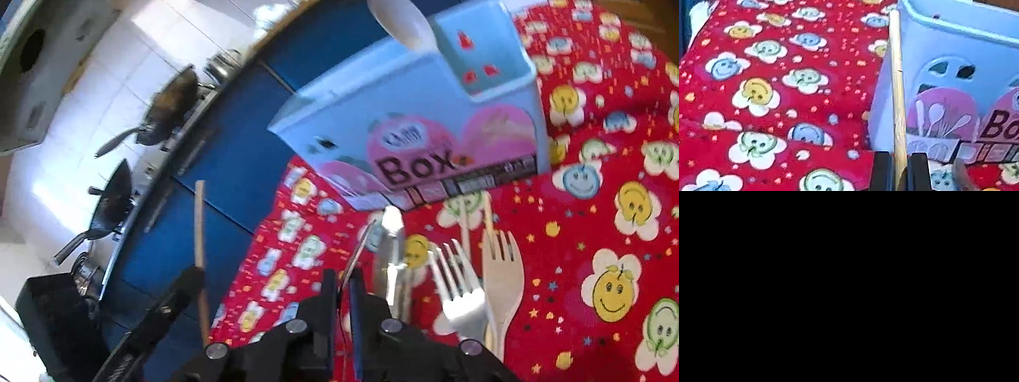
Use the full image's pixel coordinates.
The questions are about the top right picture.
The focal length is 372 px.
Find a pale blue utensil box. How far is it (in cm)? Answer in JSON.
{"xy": [989, 76], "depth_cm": 25.2}
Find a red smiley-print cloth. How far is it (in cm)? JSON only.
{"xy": [768, 88], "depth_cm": 30.4}
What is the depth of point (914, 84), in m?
0.252
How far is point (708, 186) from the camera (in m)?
0.206
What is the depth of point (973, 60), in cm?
24.5
